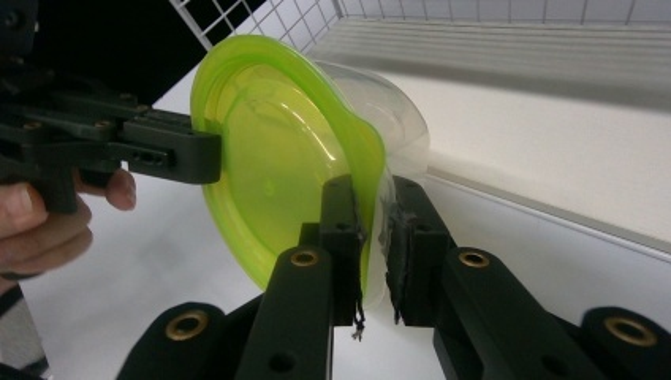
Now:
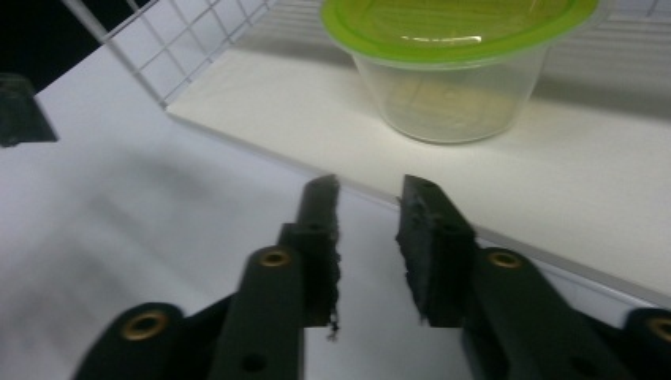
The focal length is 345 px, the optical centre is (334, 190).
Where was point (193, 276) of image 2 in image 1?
hidden
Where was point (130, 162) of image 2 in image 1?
hidden
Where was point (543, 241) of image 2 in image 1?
[518, 189]
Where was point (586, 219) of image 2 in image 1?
[550, 174]
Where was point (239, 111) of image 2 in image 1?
hidden
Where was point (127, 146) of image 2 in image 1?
hidden
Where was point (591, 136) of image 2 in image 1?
[564, 118]
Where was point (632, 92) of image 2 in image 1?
[601, 84]
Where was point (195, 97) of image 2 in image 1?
hidden
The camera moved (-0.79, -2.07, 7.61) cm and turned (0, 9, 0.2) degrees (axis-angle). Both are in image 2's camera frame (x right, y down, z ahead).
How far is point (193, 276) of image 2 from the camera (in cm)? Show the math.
Match in image 1: hidden, so can't triangulate
Depth by eye ≈ 18.1 cm
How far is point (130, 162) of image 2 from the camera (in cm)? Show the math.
Match in image 1: hidden, so can't triangulate
Depth by eye ≈ 25.0 cm
